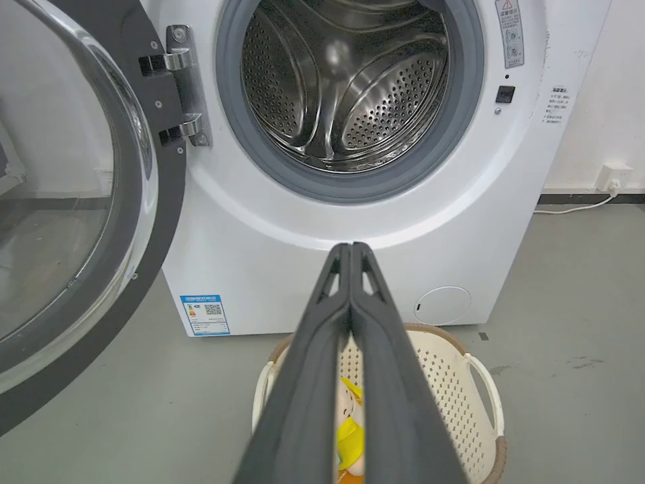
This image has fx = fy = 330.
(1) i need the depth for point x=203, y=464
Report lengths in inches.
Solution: 19.9
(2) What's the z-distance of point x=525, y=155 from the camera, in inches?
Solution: 17.1
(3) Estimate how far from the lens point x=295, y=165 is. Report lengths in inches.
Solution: 19.3
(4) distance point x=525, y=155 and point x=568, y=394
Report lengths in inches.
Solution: 17.9
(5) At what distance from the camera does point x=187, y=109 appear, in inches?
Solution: 16.6
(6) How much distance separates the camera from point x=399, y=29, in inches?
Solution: 26.4
